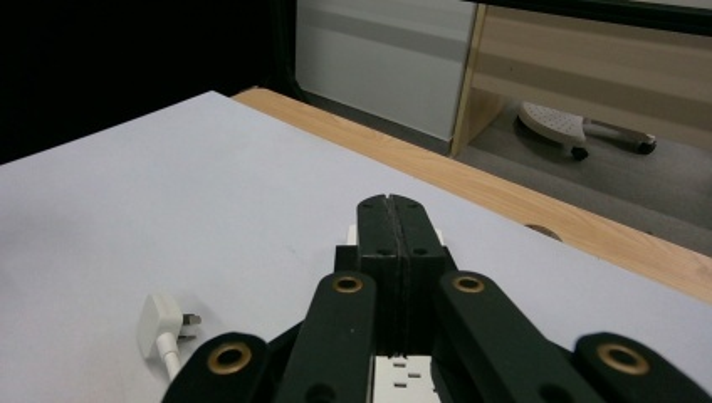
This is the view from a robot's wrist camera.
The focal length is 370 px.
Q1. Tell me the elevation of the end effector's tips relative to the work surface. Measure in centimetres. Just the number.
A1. 17.4

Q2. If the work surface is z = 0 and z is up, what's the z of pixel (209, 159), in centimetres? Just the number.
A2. 0.0

